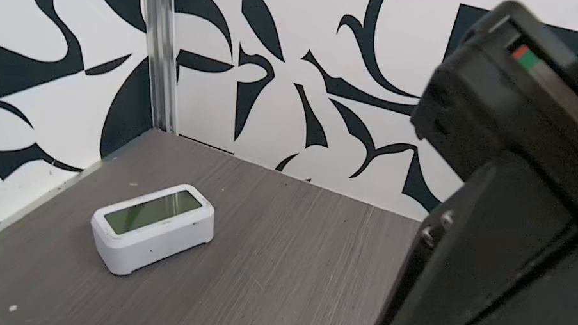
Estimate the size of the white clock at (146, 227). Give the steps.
Physical span ≈ 14.2 cm
Opposite edges: (96, 249), (209, 202)
Apparent span = √((209 − 96)² + (249 − 202)²) = 122 px
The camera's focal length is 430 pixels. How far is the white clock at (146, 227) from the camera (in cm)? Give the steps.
Distance from the camera = focal length × physical span ÷ apparent span = 430 × 14.2 ÷ 122 = 50.0 cm
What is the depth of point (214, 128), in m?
0.819
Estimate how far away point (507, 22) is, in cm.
10.5
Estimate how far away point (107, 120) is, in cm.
70.9
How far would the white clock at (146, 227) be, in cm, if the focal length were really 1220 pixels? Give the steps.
Distance from the camera = focal length × physical span ÷ apparent span = 1220 × 14.2 ÷ 122 = 142.0 cm
